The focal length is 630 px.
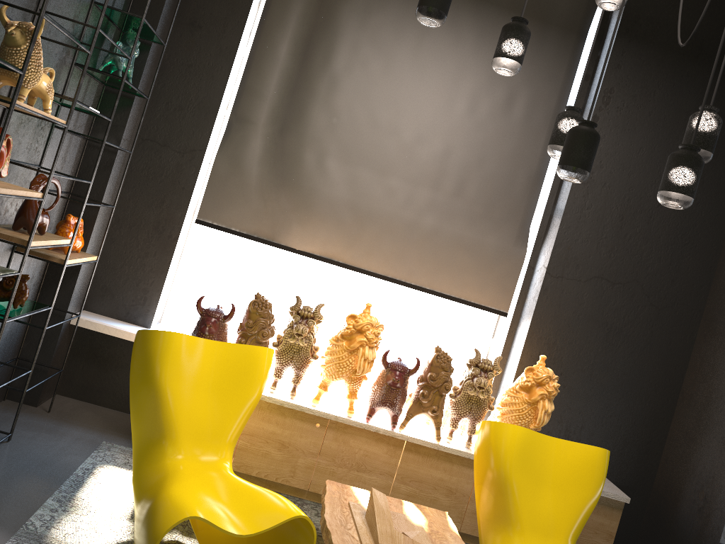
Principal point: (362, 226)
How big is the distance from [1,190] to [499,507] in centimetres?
250

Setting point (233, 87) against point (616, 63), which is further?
point (233, 87)

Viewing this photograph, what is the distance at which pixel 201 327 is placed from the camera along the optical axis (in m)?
3.42

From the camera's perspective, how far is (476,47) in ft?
13.9

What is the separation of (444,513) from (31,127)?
9.14 ft

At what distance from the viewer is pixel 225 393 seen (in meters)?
2.84

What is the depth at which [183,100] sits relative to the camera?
407cm

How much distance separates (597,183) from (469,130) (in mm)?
903

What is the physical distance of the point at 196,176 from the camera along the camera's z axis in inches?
161

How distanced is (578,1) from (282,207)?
97.2 inches

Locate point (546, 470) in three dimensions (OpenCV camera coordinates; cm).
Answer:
(87, 116, 297)

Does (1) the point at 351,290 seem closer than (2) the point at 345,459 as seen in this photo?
No

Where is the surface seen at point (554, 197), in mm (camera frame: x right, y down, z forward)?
(1313, -200, 4278)

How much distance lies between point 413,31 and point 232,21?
1.19 m

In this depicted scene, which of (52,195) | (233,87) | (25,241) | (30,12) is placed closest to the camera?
(30,12)

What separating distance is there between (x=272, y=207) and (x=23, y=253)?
150 centimetres

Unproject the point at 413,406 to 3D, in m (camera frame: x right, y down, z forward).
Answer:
(0.29, 1.03, 3.58)

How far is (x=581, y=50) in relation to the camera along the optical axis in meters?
4.34

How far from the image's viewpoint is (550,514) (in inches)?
114

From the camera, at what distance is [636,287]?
411 centimetres

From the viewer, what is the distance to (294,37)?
4148 millimetres

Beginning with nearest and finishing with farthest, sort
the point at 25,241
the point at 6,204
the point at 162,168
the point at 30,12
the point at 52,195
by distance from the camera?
1. the point at 30,12
2. the point at 25,241
3. the point at 6,204
4. the point at 52,195
5. the point at 162,168
